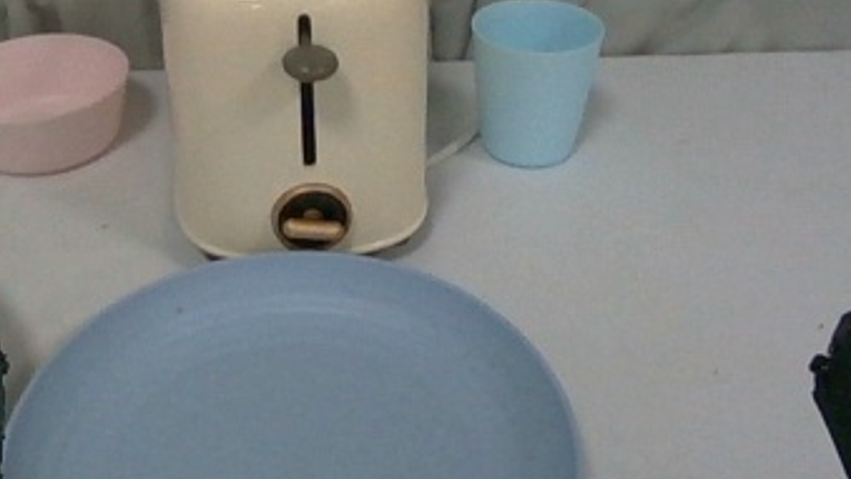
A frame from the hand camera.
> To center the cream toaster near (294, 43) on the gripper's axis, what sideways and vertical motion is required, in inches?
left by 0.3 in, then down by 5.0 in
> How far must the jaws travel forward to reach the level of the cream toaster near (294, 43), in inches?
13.3 in
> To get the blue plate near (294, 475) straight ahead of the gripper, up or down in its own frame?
down
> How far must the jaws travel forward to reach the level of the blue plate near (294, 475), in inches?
8.0 in
